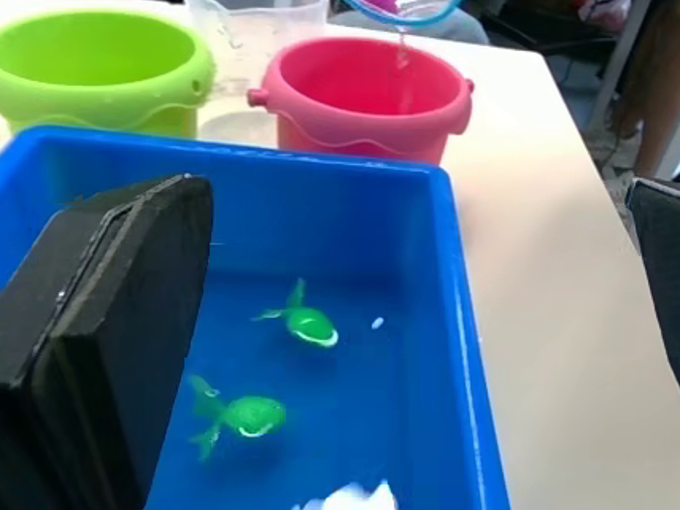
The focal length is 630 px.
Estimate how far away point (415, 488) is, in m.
0.223
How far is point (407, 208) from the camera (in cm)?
29.3
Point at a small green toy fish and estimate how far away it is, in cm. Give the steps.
Pixel: (251, 417)
Edge pixels: (208, 417), (285, 417)
Span in the image = 285 - 208 = 77 px
Real span ≈ 2.9 cm
Distance = focal length · real span / span in the image = 630 · 2.9 / 77 = 23.7 cm
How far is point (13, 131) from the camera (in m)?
0.302
